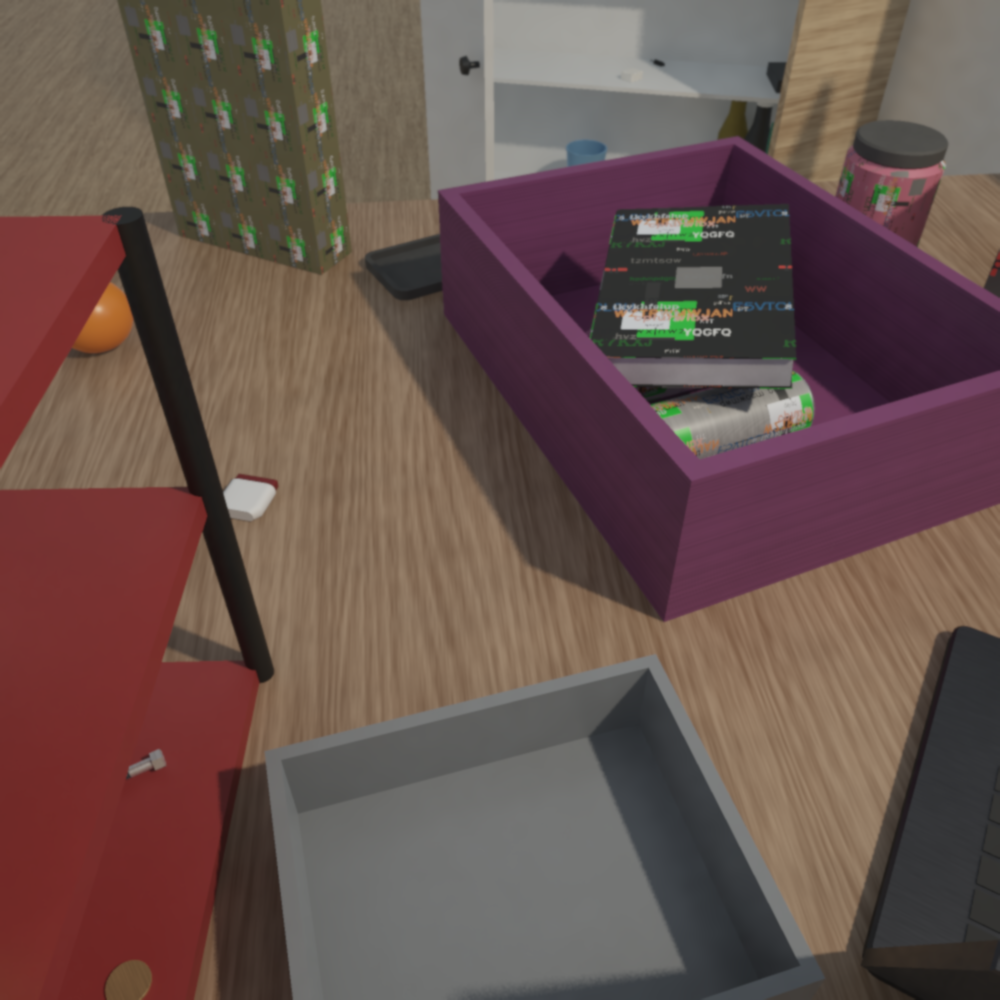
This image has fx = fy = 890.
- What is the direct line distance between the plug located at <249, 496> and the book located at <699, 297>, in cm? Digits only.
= 35.6
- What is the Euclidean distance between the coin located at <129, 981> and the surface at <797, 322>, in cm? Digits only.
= 70.7
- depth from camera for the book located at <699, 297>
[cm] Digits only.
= 65.3
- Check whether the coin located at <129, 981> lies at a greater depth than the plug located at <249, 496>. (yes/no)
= No.
